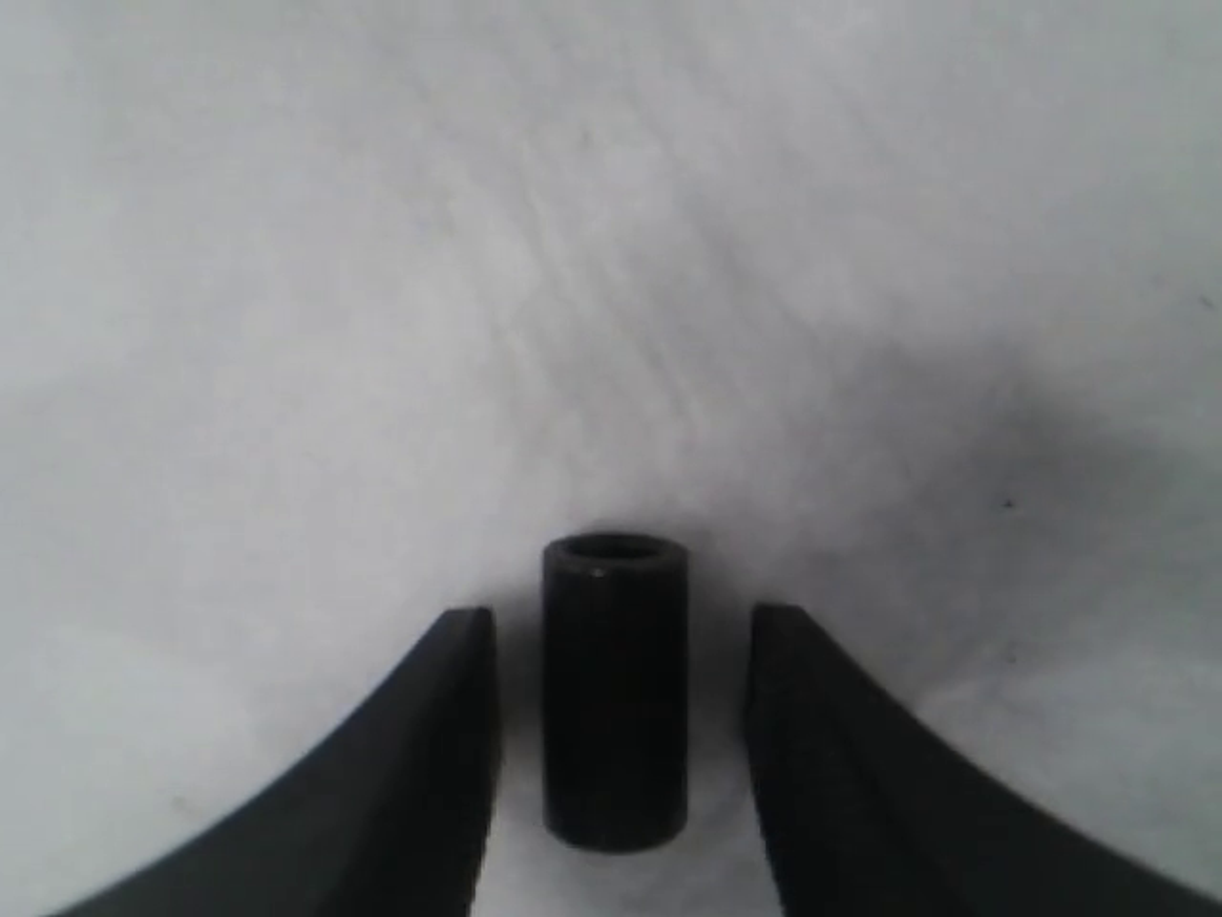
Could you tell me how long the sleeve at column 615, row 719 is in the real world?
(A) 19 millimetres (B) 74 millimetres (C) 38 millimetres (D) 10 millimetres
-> C
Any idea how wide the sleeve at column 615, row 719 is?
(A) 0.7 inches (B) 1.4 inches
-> A
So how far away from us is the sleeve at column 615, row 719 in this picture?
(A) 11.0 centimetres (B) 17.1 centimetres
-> A
